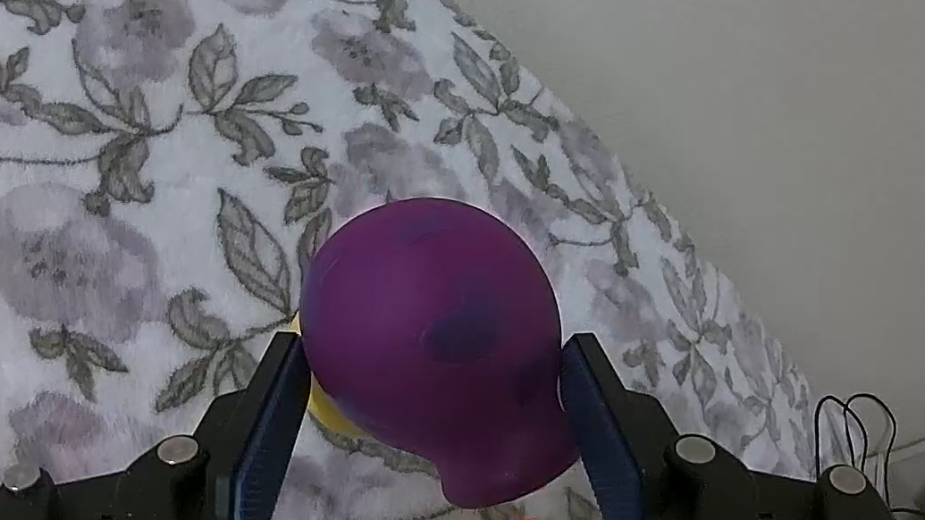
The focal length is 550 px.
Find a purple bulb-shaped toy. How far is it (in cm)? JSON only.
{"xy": [430, 322], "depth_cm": 9.5}
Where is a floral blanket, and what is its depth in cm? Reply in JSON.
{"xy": [63, 75], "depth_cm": 20.1}
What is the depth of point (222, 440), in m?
0.074
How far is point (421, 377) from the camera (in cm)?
9.4
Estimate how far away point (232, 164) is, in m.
0.229
